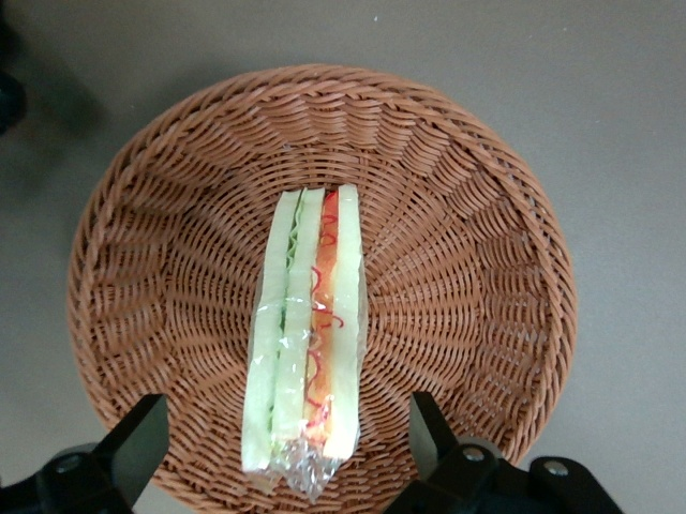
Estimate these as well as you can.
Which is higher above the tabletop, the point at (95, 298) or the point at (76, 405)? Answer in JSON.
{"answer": "point at (95, 298)"}
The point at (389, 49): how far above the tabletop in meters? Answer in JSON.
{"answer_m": 0.00}
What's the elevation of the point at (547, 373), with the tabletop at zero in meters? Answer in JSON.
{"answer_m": 0.06}
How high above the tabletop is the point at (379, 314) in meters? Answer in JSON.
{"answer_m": 0.02}
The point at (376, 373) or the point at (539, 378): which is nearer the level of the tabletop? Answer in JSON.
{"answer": "point at (376, 373)"}
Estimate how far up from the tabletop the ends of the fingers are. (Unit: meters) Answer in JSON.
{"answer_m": 0.13}
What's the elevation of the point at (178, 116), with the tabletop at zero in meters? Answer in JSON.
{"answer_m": 0.06}
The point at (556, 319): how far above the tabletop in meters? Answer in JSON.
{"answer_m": 0.06}
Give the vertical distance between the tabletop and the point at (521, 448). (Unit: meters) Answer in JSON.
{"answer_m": 0.06}
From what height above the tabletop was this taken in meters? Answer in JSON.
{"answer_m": 0.28}
